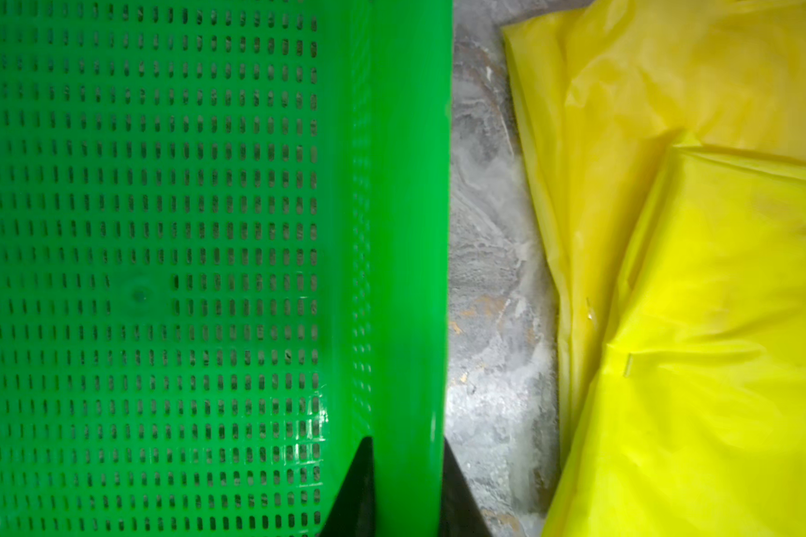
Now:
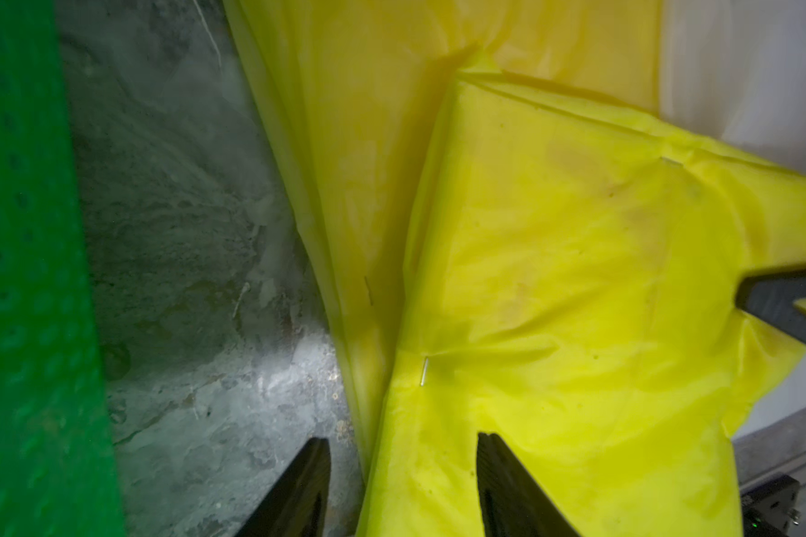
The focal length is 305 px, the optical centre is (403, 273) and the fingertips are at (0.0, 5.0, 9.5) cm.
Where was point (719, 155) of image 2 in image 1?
out of view
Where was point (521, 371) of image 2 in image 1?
[724, 370]
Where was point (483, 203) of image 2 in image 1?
[693, 236]
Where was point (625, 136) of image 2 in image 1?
out of view
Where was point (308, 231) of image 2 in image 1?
[556, 262]
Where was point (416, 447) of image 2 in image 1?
[622, 425]
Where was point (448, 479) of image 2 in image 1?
[652, 456]
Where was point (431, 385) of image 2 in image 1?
[636, 377]
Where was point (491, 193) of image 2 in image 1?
[700, 229]
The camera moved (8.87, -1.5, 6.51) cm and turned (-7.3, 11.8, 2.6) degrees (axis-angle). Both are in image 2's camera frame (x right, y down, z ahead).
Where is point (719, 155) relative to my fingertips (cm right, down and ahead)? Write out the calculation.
In image 1: out of view, so can't triangulate
Depth by eye ≈ 14.4 cm
Right of the camera ≈ 15.0 cm
Down from the camera ≈ -5.3 cm
From the fingertips = (right, down, depth) - fingertips = (15.0, -5.3, 14.4) - (0.0, 5.0, 9.5) = (15.0, -10.3, 4.9) cm
Between the fingers? no
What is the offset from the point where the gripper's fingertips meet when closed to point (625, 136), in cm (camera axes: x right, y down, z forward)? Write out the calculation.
In image 1: out of view, so can't triangulate
Depth by eye ≈ 12.6 cm
Right of the camera ≈ 9.2 cm
Down from the camera ≈ -5.3 cm
From the fingertips = (right, down, depth) - fingertips = (9.2, -5.3, 12.6) - (0.0, 5.0, 9.5) = (9.2, -10.3, 3.1) cm
Between the fingers? no
